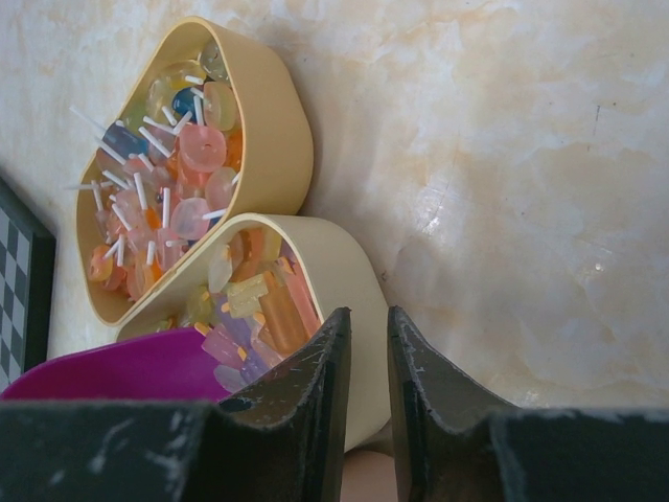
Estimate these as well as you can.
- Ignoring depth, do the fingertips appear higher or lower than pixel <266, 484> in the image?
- higher
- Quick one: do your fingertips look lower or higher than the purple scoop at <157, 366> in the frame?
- higher
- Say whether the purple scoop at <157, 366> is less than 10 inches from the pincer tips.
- yes
